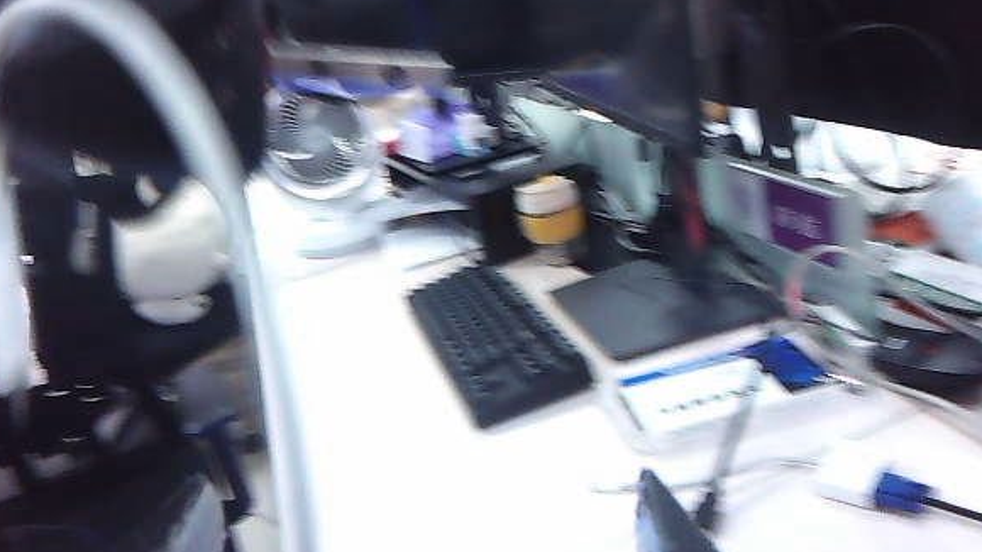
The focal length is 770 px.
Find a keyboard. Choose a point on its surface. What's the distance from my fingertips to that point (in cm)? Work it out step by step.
Where the fingertips would meet: pixel (433, 481), depth ≈ 9.6 cm
Keyboard: pixel (508, 363), depth ≈ 82.4 cm
Forward = object depth − fingertip depth = 82.4 − 9.6 = 72.8 cm
Right of the fingertips ≈ 1.2 cm
Down from the fingertips ≈ 15.7 cm
Distance = √(forward² + right² + down²) = √(72.8² + 1.2² + 15.7²) = 74.5 cm
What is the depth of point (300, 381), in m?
0.947
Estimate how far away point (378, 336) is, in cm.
102.7
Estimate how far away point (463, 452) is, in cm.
74.2
